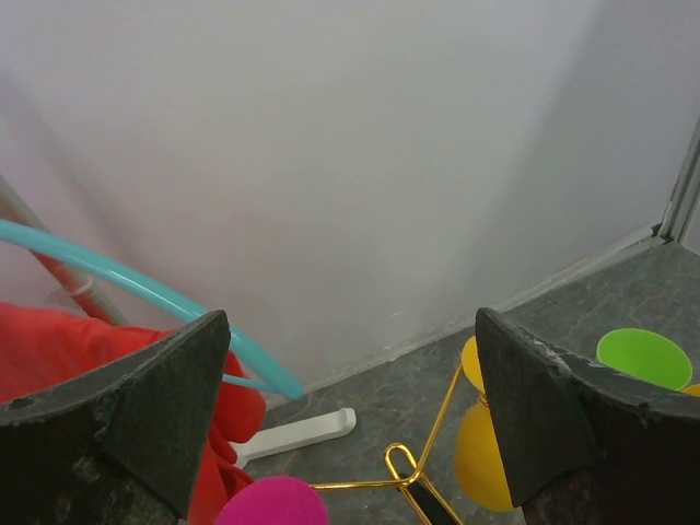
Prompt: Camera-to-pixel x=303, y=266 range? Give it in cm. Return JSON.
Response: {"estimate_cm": 54}

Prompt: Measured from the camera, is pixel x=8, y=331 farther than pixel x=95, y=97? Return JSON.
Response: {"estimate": false}

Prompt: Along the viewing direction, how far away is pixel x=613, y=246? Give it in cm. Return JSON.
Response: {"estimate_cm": 79}

